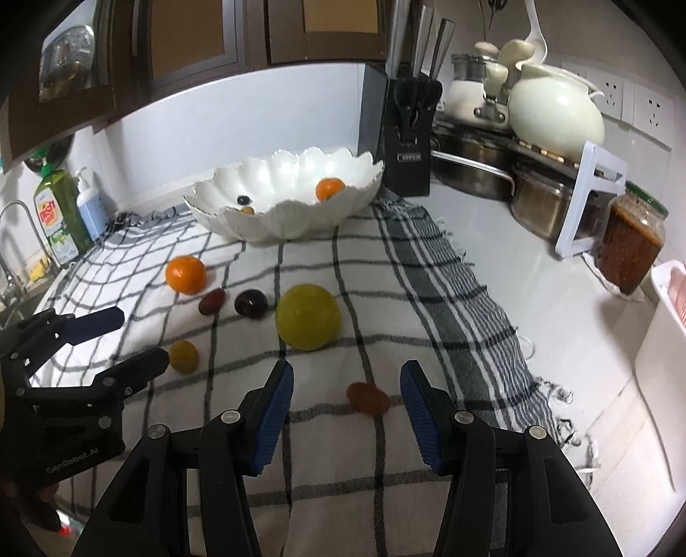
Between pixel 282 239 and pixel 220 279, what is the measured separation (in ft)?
0.282

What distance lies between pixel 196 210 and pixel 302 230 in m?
0.126

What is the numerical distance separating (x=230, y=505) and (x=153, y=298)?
11.35 inches

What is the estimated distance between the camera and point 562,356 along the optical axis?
17.1 cm

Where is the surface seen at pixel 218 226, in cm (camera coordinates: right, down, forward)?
(-14.9, -7.9, 27.4)

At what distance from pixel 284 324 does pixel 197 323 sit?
104 mm

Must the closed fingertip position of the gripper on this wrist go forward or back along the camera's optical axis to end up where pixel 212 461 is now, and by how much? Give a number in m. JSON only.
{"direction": "back", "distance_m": 0.076}

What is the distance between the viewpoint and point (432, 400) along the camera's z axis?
0.086m

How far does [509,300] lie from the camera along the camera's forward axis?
0.226 meters

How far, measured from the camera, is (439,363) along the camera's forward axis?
18.1 cm

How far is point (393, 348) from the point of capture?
19.3cm

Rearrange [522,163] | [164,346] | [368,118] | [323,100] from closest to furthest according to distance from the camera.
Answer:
[164,346] < [522,163] < [368,118] < [323,100]

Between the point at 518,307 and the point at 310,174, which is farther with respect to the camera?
the point at 310,174

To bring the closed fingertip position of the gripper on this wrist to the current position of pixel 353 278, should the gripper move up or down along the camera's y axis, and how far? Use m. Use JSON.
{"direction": "up", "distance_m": 0.053}

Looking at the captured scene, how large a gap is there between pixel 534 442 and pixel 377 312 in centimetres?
17.0

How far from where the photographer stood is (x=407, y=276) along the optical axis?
0.842ft

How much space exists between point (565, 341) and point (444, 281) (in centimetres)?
13.9

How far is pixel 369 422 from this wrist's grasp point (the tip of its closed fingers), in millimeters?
50

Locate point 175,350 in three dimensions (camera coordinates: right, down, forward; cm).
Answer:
(-13.4, 4.4, 17.2)

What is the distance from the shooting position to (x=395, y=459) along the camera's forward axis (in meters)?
0.132

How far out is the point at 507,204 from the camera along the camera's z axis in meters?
0.408

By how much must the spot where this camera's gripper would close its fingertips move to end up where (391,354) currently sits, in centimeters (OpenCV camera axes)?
(3.1, 0.8, 6.0)

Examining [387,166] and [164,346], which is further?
[387,166]

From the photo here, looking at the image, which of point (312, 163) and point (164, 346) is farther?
point (312, 163)

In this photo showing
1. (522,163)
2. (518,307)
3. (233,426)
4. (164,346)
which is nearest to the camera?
(233,426)

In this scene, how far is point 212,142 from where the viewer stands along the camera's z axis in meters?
0.418

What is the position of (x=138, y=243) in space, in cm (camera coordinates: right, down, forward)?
(-37.7, -9.3, 36.2)
